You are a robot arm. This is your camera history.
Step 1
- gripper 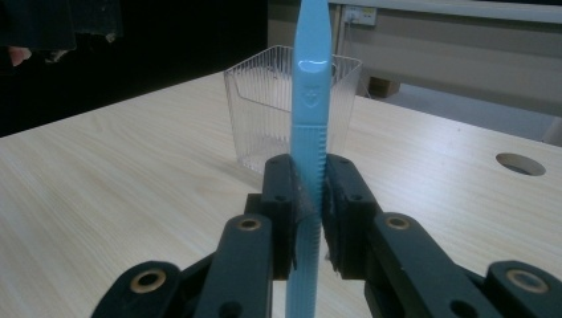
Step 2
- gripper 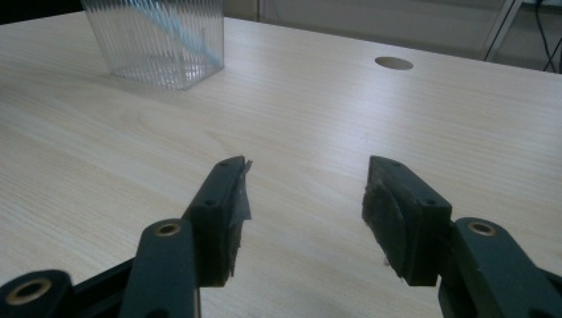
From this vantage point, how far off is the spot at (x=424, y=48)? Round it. 1.4 metres.
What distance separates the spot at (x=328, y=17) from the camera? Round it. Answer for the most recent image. 1.5 metres.
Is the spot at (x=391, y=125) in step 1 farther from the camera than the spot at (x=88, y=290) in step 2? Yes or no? Yes.
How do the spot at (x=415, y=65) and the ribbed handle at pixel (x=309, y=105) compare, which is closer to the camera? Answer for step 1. The ribbed handle at pixel (x=309, y=105).
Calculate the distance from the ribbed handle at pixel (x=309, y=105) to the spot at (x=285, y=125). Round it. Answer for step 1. 0.2 metres.
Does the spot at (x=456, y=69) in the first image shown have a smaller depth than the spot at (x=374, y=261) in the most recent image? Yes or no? No.
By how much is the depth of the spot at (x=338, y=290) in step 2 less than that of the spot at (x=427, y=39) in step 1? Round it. 1.2 metres.
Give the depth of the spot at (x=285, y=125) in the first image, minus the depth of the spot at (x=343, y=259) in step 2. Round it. 0.1 metres.
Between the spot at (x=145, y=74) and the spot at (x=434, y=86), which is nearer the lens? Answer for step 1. The spot at (x=145, y=74).
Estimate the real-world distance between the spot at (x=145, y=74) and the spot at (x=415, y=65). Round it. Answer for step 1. 1.3 metres.
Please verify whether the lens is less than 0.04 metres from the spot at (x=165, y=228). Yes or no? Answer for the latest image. No.
